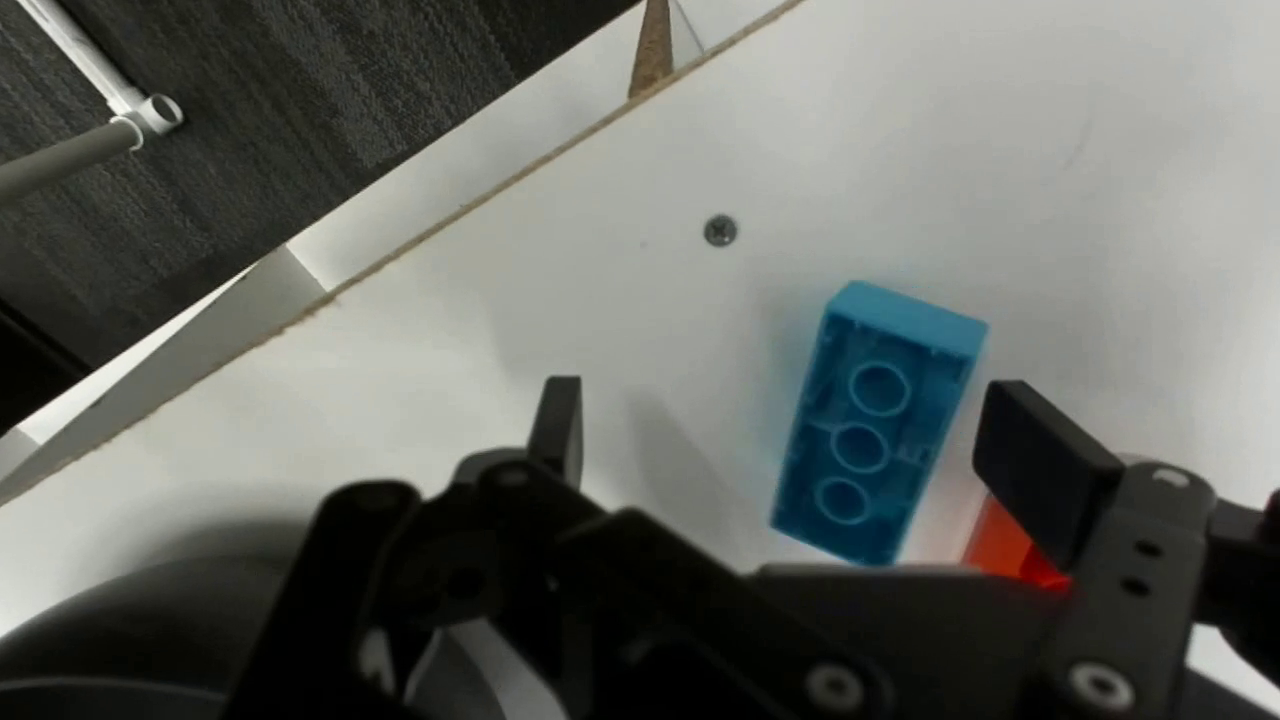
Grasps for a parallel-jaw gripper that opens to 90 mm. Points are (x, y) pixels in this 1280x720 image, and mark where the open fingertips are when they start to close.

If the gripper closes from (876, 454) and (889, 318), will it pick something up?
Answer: No

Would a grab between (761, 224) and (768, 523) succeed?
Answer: No

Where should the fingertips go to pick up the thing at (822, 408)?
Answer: [[707, 331], [959, 453]]

